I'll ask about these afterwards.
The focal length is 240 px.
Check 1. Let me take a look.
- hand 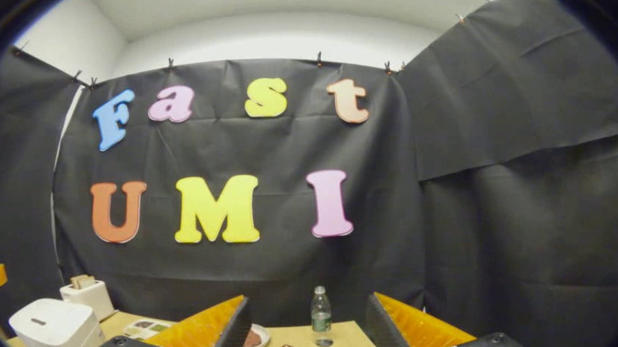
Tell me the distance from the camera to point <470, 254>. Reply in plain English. Looking through the camera, point <470, 254> is about 69.3 cm away.
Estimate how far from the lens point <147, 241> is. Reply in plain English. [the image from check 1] The scene depth at point <147, 241> is 79.1 cm.
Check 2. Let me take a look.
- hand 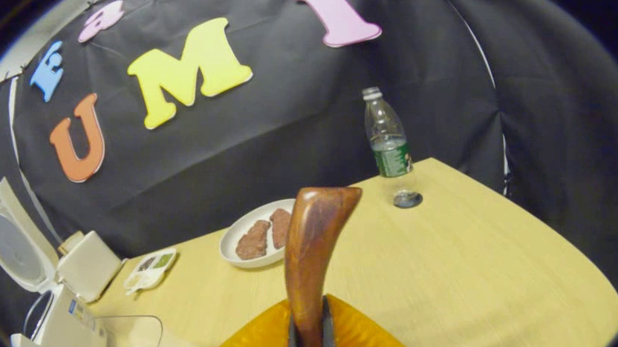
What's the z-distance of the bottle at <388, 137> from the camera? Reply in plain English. In this image, the depth of the bottle at <388, 137> is roughly 37.0 cm.
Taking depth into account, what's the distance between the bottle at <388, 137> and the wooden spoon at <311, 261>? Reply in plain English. In the real scene, the bottle at <388, 137> and the wooden spoon at <311, 261> are separated by 32.4 cm, point to point.
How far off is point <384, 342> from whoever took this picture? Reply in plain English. From the viewpoint of this photo, point <384, 342> is 7.6 cm away.
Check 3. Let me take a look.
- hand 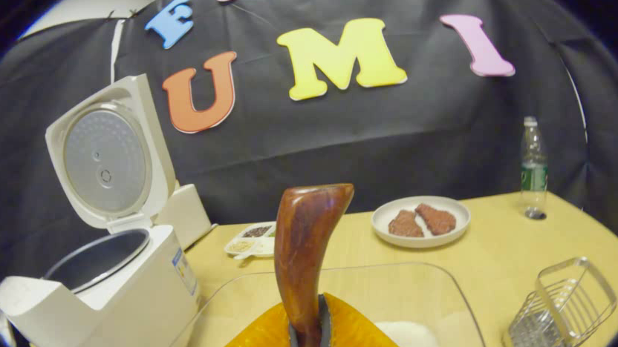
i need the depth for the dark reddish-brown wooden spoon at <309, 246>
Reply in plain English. The scene depth at the dark reddish-brown wooden spoon at <309, 246> is 8.7 cm.
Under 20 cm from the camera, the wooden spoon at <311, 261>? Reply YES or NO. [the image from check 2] YES
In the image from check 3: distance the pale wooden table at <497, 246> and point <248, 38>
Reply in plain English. From the pale wooden table at <497, 246> to point <248, 38> it is 92.4 cm.
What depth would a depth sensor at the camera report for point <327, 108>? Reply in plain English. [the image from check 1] As far as I can tell, point <327, 108> is 114.6 cm from the camera.
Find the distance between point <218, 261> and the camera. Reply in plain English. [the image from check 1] The distance from the camera to point <218, 261> is 84.7 cm.
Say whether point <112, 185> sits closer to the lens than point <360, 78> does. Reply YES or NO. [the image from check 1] YES
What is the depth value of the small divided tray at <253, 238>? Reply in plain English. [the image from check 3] The scene depth at the small divided tray at <253, 238> is 53.9 cm.
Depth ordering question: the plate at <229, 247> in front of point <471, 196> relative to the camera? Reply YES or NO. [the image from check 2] NO
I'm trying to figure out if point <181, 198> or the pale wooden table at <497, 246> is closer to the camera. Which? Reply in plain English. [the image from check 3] Comparing point <181, 198> and the pale wooden table at <497, 246>, the smaller distance from the camera belongs to the pale wooden table at <497, 246>.
